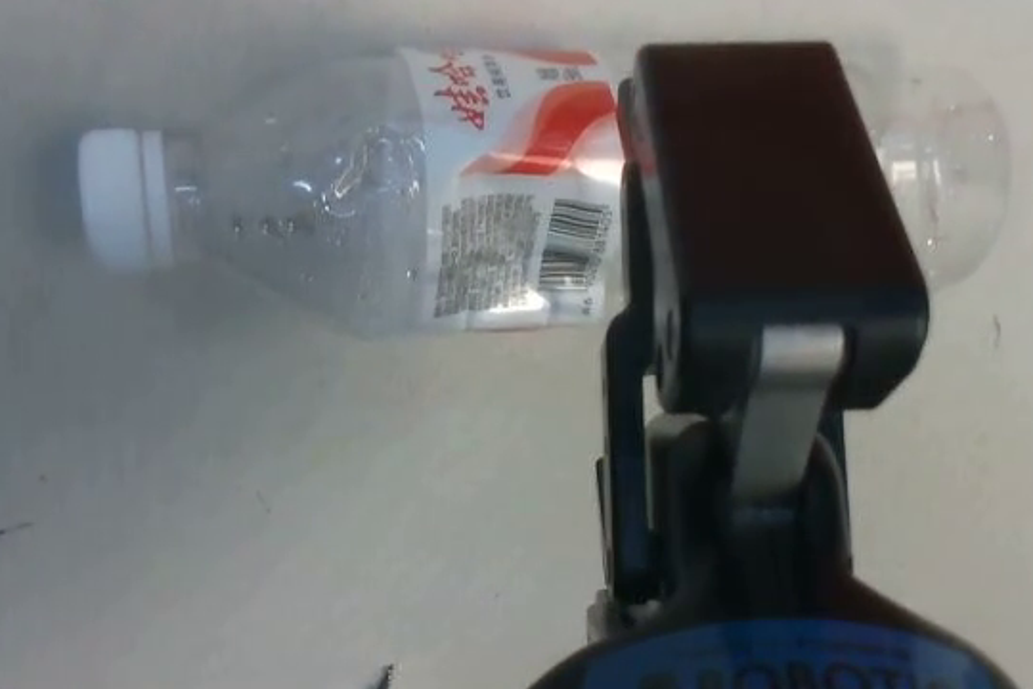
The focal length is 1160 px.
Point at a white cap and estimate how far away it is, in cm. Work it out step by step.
Location: (121, 163)
Edge pixels: (117, 129), (132, 270)
Apparent size = √((132 − 117)² + (270 − 129)²) = 142 px
Physical size ≈ 3.1 cm
Distance from the camera = focal length × physical size ÷ apparent size = 1160 × 3.1 ÷ 142 = 25.3 cm
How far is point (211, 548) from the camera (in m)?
0.393
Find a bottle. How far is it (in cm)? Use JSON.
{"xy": [406, 188], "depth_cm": 25.6}
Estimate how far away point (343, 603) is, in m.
0.429
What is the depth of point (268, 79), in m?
0.291
